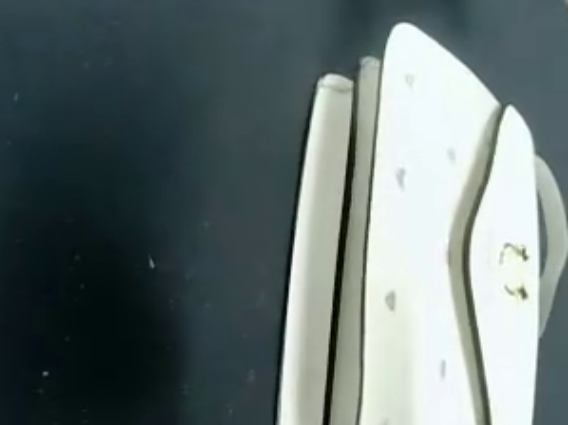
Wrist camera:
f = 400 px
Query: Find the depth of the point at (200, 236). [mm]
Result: 168 mm
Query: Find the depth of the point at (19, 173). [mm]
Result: 141 mm
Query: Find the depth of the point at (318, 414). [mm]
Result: 165 mm
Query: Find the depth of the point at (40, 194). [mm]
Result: 143 mm
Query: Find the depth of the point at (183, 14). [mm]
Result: 190 mm
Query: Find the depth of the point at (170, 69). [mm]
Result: 180 mm
